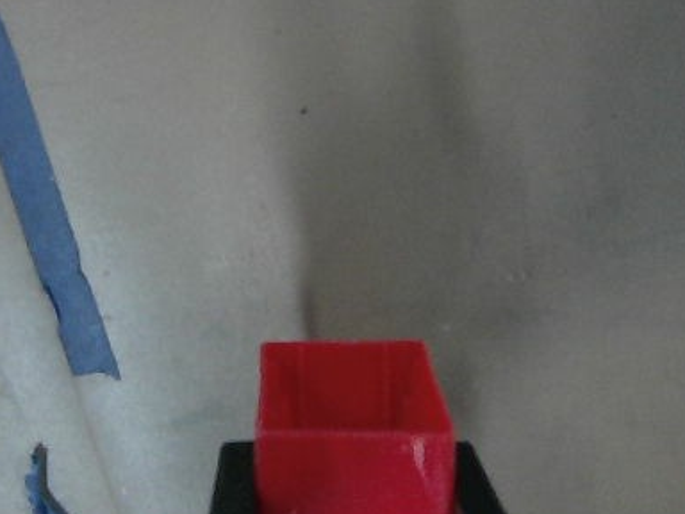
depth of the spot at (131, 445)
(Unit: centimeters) The depth is 18.8 cm.
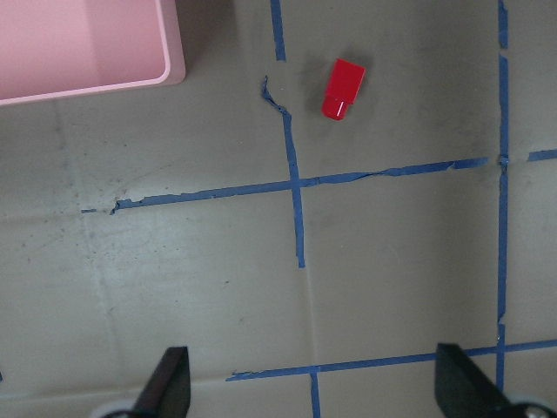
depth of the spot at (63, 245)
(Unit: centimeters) The depth is 48.1 cm.
